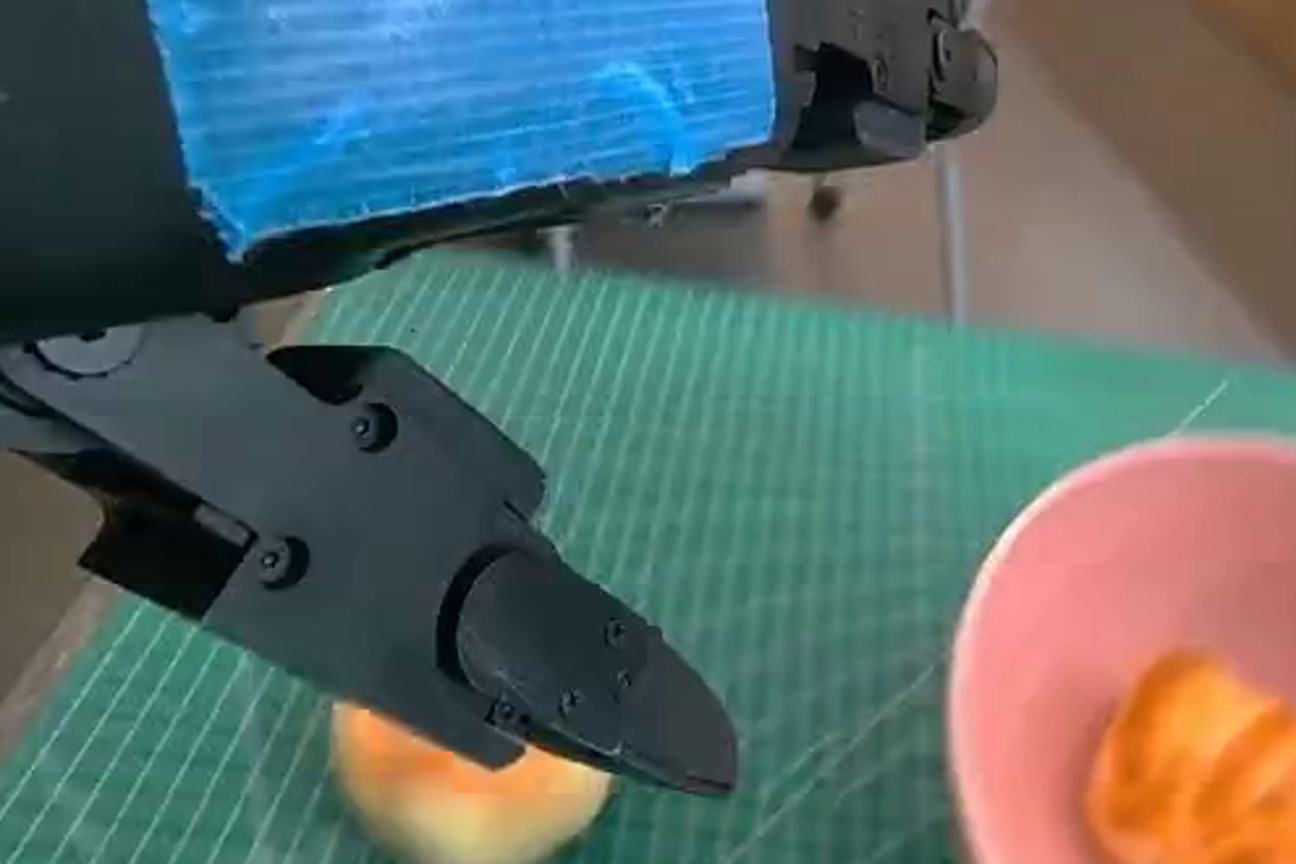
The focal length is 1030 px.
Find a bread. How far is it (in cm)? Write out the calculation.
Location: (464, 823)
Opposite edges: (339, 780), (579, 834)
Size in the image = √((579 − 339)² + (834 − 780)²) = 246 px
True size ≈ 6.6 cm
Distance from the camera = focal length × true size / size in the image = 1030 × 6.6 / 246 = 27.6 cm
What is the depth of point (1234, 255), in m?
1.746
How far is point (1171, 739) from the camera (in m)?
0.251
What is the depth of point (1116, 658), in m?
0.299
